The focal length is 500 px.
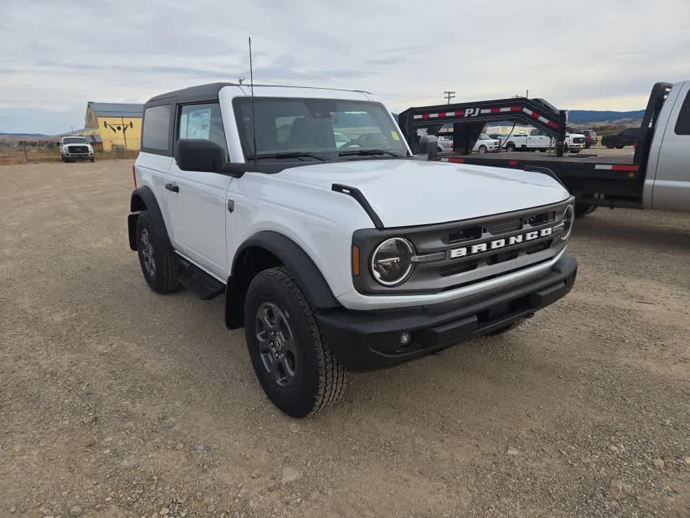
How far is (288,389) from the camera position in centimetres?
284

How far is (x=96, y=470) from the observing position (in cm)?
253

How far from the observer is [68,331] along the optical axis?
14.1ft

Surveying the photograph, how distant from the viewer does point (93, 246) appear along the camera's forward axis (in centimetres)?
749

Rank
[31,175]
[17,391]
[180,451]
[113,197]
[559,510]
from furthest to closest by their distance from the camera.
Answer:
[31,175]
[113,197]
[17,391]
[180,451]
[559,510]

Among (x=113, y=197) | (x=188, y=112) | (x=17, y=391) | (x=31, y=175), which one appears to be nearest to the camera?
(x=17, y=391)

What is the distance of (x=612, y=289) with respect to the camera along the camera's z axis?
5102mm

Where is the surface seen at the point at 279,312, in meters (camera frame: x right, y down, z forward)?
(-0.37, 0.30, 2.80)

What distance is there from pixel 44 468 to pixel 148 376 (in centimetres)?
100

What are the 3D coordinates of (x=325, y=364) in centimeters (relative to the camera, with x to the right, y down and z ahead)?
(-10, 54, 258)

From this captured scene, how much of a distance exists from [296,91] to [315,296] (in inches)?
82.1

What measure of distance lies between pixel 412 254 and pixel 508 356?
176 centimetres

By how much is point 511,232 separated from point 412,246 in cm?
67

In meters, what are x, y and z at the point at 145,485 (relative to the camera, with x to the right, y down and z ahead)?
(-0.96, 1.09, 2.42)

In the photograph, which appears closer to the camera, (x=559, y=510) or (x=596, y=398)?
(x=559, y=510)

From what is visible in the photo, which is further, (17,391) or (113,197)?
(113,197)

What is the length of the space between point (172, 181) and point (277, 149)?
130 cm

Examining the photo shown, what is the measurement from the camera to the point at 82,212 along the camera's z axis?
10898 millimetres

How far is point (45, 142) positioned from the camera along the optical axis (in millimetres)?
79375

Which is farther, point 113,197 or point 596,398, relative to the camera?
point 113,197

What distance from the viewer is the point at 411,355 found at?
7.82ft

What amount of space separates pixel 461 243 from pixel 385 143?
6.00 feet

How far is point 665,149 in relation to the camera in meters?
6.40
